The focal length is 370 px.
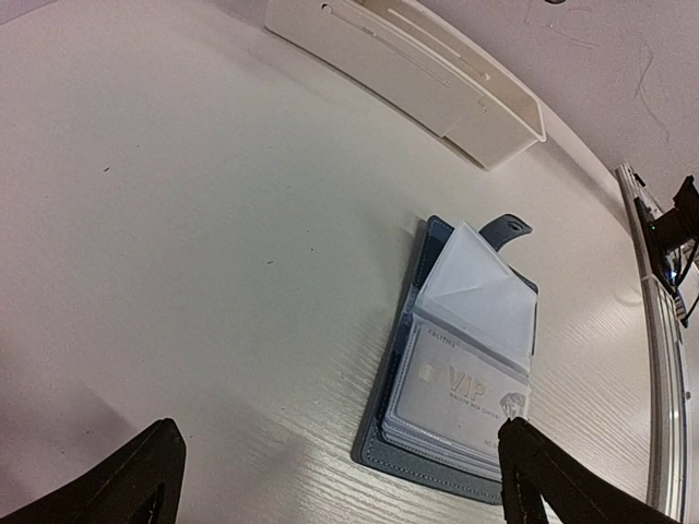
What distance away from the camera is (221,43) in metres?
0.251

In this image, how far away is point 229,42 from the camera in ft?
0.840

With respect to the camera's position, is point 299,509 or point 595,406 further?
point 595,406

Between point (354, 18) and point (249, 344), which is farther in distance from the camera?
point (354, 18)

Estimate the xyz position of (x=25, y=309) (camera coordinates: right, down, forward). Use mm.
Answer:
(-134, 23, 119)

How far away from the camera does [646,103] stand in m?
0.480

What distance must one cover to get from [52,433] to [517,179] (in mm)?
404

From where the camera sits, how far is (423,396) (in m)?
0.169

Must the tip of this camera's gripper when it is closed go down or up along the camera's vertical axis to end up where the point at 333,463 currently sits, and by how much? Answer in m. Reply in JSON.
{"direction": "down", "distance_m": 0.039}

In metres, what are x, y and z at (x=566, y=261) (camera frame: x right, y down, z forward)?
(0.220, 0.005, 0.316)

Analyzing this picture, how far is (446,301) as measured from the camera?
0.206 m

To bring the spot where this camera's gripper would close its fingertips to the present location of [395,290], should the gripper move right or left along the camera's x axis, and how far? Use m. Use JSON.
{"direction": "right", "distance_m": 0.032}

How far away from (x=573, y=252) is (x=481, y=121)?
0.172 m

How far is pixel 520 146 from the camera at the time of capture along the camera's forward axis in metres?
0.280

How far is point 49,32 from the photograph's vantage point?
0.609 ft

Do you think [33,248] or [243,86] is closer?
[33,248]

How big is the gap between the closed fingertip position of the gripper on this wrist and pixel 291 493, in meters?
0.065

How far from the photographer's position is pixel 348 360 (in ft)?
0.577

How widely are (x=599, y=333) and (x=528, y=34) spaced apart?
51.6cm

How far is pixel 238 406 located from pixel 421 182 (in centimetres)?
19.7

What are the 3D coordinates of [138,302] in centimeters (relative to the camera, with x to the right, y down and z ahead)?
(-8.7, 2.0, 14.5)

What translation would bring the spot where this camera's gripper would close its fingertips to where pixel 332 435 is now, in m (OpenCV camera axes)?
(-0.003, 0.028, 0.061)

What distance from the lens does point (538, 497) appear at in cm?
7.5

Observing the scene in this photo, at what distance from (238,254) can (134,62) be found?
163mm

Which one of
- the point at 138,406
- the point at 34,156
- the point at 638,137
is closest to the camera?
the point at 138,406

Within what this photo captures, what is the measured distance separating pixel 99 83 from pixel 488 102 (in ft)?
0.931

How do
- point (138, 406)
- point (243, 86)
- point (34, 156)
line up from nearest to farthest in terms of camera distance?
point (138, 406)
point (34, 156)
point (243, 86)
